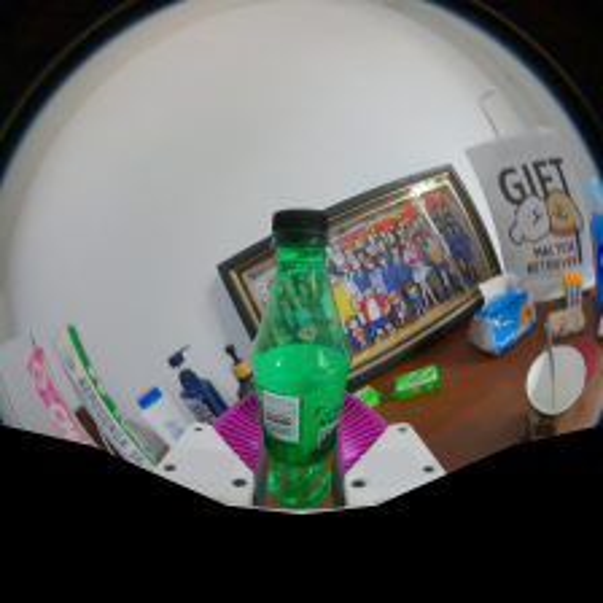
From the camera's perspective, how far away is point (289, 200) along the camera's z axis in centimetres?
50.1

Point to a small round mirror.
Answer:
(553,386)

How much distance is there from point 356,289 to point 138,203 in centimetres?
61.2

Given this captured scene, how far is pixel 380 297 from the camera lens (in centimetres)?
46.0

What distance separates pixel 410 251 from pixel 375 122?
1.225 ft

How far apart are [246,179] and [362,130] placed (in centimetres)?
32.4

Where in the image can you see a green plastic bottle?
(300,364)

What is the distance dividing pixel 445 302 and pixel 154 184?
78.6cm

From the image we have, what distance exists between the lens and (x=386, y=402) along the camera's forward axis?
37.1 cm

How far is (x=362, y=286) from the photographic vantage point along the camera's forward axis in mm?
462

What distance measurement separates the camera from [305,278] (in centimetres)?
9.5

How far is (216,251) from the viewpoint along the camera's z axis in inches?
20.23

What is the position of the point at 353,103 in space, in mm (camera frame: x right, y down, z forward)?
(143, -540, 457)

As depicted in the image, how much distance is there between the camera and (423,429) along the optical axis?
26.8 cm

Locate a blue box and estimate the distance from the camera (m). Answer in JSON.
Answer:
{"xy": [502, 327], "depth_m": 0.286}

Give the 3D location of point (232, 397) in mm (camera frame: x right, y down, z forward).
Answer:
(-180, 252, 561)

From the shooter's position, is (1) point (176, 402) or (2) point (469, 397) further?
(1) point (176, 402)

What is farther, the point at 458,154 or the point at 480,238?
the point at 458,154

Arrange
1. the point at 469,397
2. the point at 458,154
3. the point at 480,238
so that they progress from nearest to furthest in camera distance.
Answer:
the point at 469,397, the point at 480,238, the point at 458,154

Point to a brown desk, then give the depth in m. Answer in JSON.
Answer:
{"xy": [458, 405], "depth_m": 0.266}

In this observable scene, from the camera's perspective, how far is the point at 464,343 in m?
0.39
